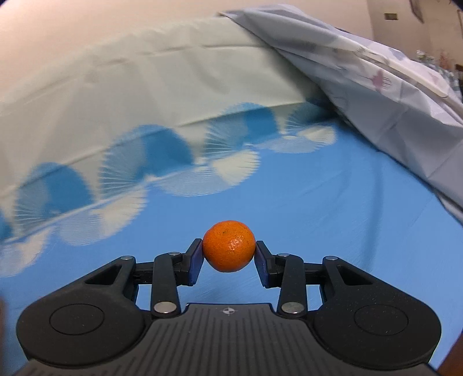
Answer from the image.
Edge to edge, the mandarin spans 33 mm.
